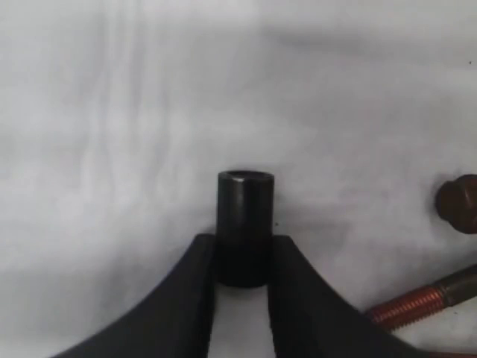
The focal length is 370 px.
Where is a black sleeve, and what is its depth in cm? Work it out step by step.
Location: (246, 216)
Opposite edges: (216, 228), (272, 230)
Apparent size = sqrt((272 - 216)^2 + (230 - 228)^2) = 56 px
Actual size ≈ 1.8 cm
Depth = focal length * actual size / apparent size = 370 * 1.8 / 56 = 11.9 cm
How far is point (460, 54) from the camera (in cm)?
13.2
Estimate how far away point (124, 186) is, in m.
0.120
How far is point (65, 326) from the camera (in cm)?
12.2
